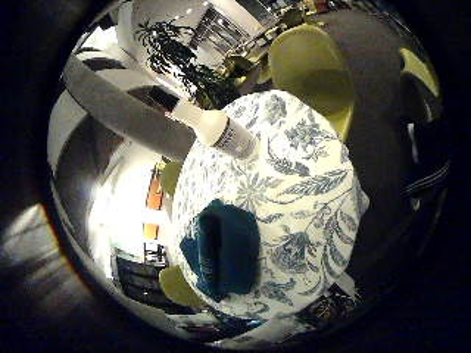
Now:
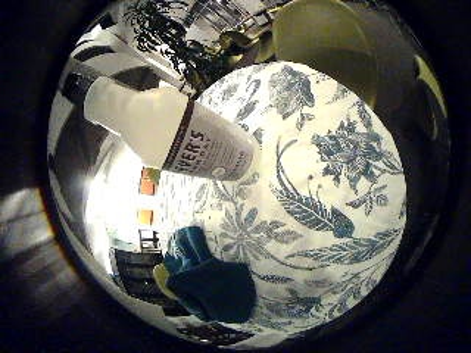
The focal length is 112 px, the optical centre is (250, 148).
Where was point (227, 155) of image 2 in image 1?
[243, 140]
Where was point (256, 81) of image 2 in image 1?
[257, 105]
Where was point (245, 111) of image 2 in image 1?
[250, 123]
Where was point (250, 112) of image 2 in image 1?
[253, 124]
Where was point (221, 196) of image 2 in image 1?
[237, 173]
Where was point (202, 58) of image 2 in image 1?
[211, 81]
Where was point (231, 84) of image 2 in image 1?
[240, 106]
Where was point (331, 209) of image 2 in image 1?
[295, 162]
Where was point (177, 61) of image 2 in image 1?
[188, 83]
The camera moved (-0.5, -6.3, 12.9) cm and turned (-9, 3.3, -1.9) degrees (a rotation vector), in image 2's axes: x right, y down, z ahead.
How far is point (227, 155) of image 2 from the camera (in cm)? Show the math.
Match in image 1: (243, 140)
Lens distortion: small
Without the rotation = (243, 140) rotated by (9, -3.3, 1.9) degrees = (237, 122)
Parallax in y = 122 - 155 = -33 px
Pixels from centre = 122 - 148 = -26 px
Depth = (focal length * move down - pixels from centre * move ahead) / parallax = (112 * (-6.3) - (-26) * 12.9) / (-33) = (-705.6 - (-335.4)) / (-33) = -370.2 / (-33) = 11.2 cm
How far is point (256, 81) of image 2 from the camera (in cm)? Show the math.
Match in image 1: (257, 105)
Lens distortion: too large to triangulate
Estimated depth ~ 22.2 cm
